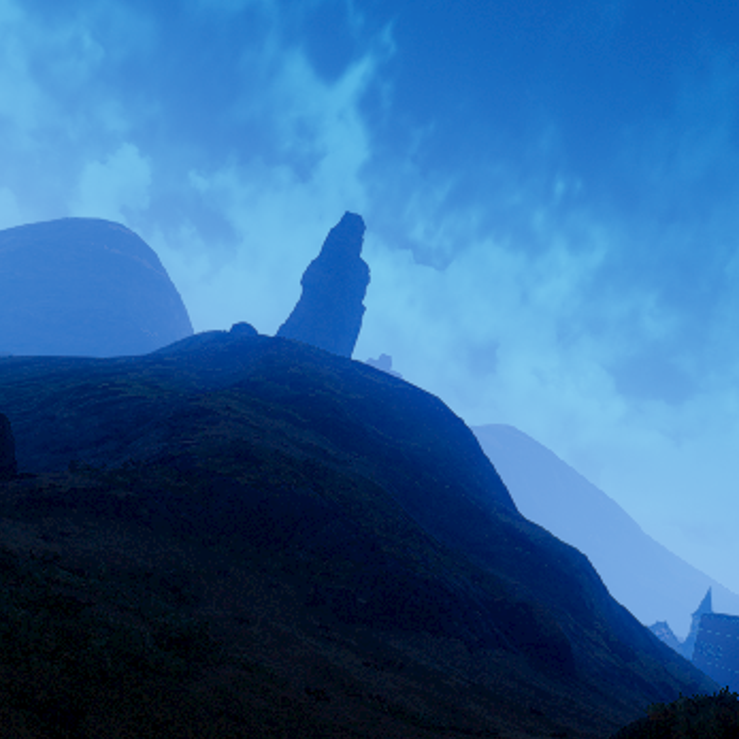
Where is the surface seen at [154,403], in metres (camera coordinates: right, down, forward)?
(-15.89, 2.56, 50.08)

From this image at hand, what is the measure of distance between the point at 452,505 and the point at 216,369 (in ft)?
102

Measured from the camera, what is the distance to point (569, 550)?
63.4m

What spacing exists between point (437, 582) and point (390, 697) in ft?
60.6

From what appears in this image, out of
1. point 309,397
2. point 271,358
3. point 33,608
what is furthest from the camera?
point 271,358

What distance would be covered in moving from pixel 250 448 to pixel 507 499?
43.3 metres

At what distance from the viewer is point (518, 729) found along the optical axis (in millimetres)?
16775

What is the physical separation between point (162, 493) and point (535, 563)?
38018mm

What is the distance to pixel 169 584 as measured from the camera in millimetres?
18841

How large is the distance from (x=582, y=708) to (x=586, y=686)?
7880 mm

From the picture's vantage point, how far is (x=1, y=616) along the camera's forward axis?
409 inches

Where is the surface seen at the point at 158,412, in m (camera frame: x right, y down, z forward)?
(-14.31, 2.93, 45.99)

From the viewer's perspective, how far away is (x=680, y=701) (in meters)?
7.95

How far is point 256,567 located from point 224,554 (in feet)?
4.26

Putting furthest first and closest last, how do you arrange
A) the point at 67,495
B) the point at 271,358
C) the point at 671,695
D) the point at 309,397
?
1. the point at 271,358
2. the point at 309,397
3. the point at 671,695
4. the point at 67,495

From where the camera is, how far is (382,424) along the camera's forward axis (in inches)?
2707

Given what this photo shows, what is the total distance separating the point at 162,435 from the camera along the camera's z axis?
39.4 meters

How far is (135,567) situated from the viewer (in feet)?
63.4

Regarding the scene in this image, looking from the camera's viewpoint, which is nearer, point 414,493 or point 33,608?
point 33,608

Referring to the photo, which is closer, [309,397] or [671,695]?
[671,695]

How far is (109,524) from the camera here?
79.5 feet

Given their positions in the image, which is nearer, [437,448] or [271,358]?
[437,448]

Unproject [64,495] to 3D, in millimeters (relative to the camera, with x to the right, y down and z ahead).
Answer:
(-11280, 4671, 24979)
